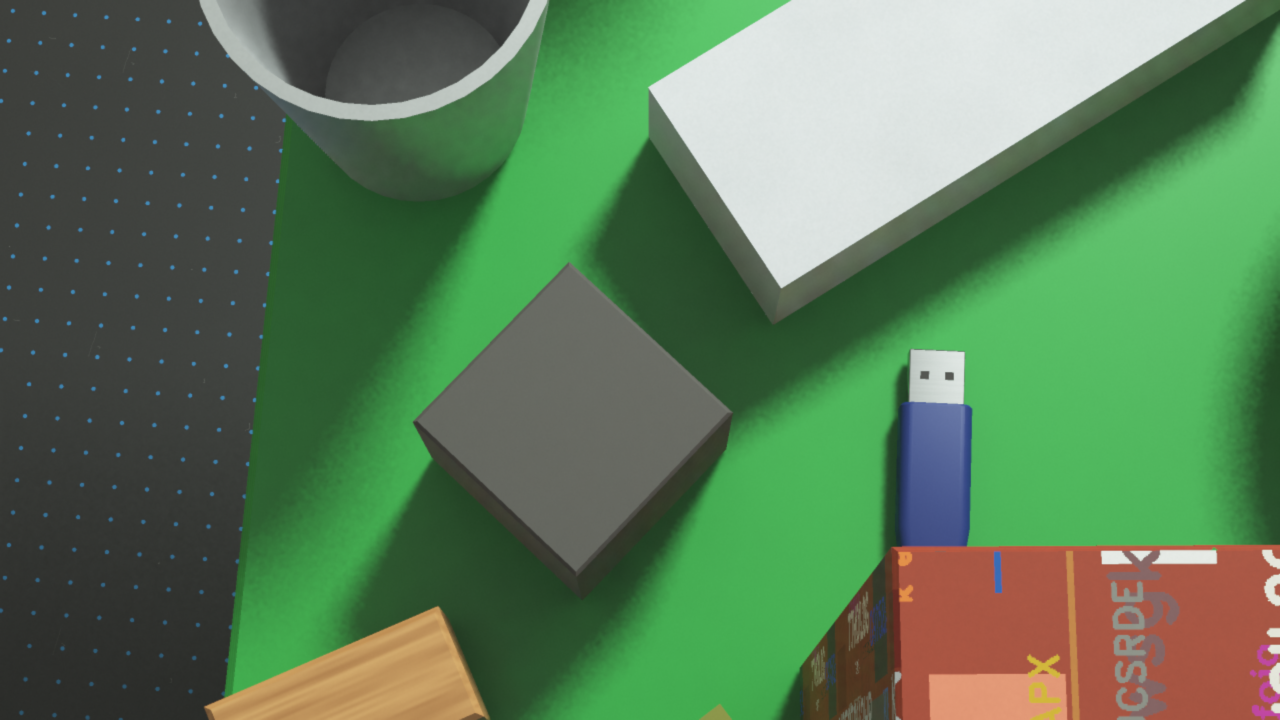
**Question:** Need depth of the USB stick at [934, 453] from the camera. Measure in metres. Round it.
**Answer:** 0.52

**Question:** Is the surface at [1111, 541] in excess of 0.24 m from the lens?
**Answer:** yes

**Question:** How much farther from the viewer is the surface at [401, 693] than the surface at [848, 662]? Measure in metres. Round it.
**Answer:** 0.10

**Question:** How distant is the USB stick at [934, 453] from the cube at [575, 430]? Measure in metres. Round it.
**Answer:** 0.08

